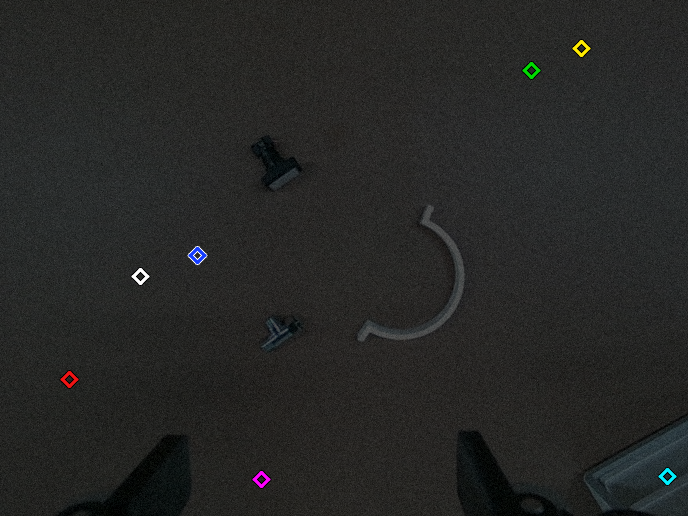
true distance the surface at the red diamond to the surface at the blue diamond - 24.8 cm
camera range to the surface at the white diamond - 60.4 cm
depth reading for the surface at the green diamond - 57.2 cm
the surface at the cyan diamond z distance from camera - 56.4 cm
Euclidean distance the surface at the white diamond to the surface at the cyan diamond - 73.5 cm
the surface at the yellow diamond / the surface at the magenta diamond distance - 70.4 cm
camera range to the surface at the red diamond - 61.6 cm
